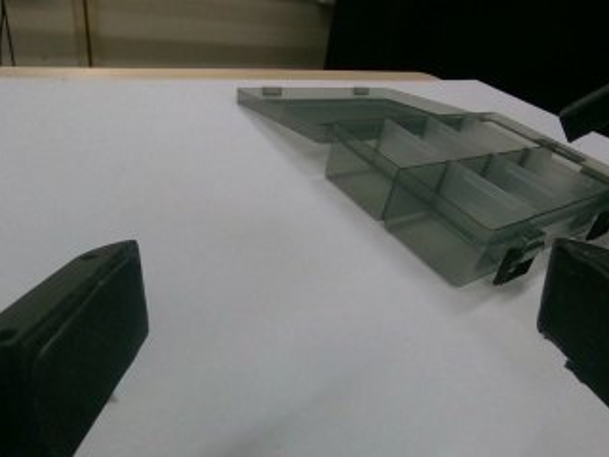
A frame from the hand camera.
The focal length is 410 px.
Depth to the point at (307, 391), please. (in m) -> 0.157 meters
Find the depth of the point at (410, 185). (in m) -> 0.234 meters
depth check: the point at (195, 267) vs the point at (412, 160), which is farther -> the point at (412, 160)
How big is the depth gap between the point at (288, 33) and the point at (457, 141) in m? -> 1.416 meters
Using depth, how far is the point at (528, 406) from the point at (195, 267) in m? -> 0.158 meters
